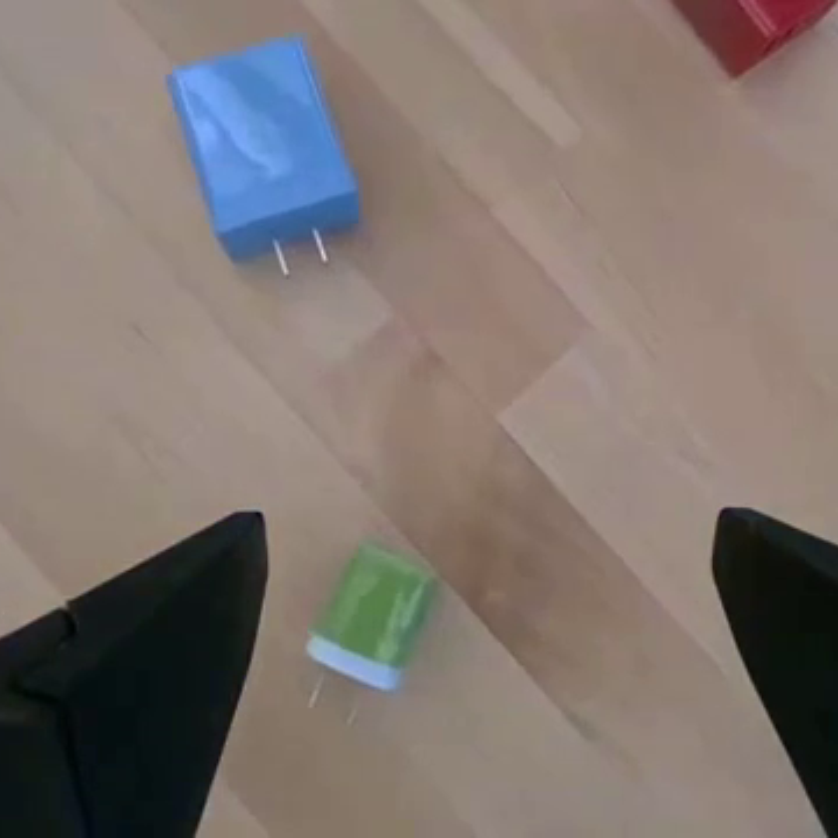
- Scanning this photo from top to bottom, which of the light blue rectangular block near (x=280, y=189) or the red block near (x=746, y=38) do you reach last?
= the light blue rectangular block
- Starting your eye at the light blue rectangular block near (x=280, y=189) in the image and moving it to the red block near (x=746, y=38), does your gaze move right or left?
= right
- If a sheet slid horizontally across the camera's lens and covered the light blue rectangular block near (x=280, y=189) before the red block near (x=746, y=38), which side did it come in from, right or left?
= left
